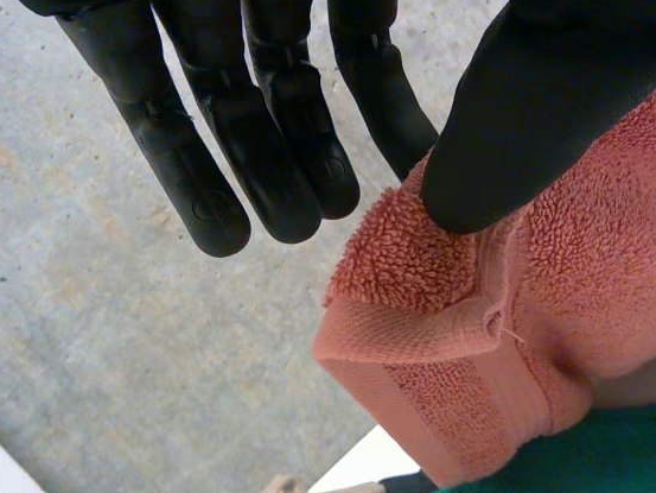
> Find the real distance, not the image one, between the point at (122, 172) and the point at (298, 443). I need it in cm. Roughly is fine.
Around 43 centimetres, point to point.
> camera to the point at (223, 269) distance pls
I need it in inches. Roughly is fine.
25 inches, roughly.
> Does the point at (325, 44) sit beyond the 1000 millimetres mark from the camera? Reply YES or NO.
NO
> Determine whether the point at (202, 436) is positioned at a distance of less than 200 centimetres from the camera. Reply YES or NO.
YES
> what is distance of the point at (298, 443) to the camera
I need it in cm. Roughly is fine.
64 centimetres, roughly.
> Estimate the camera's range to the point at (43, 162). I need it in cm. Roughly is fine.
Approximately 60 centimetres.
